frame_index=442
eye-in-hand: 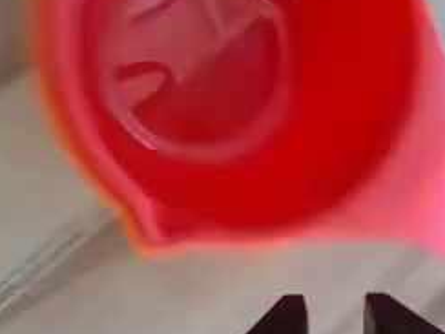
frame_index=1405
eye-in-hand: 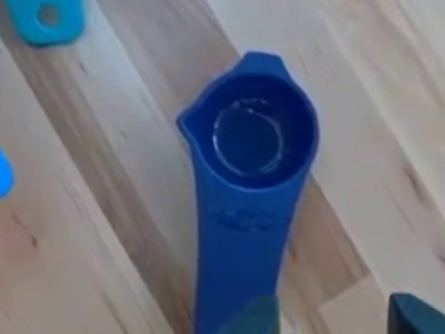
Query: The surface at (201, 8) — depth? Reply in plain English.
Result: That's 11.2 inches.
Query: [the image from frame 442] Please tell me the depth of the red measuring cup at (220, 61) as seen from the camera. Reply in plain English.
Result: Maybe 6.6 inches.
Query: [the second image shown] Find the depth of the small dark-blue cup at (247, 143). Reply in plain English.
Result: About 10.3 inches from the camera.
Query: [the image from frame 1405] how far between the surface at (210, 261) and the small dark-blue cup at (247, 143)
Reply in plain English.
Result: ~2.2 inches
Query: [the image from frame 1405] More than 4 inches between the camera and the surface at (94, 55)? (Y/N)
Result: Y.
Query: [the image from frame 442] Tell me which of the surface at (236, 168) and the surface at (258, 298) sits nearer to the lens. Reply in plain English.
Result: The surface at (236, 168), it seems.
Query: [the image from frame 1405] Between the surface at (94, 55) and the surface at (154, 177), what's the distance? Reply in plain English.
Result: Estimated: 2.4 inches.
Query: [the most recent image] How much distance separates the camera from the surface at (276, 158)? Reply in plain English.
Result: Its depth is about 10.3 inches.
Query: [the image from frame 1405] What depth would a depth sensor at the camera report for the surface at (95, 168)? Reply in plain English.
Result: Approximately 10.5 inches.
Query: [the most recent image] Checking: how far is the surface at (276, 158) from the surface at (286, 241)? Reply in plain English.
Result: 1.5 inches
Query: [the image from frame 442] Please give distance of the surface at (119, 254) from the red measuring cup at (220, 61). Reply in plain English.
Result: Looks like 2.5 inches.
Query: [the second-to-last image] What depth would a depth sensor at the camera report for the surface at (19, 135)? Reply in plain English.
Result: The depth is 6.4 inches.
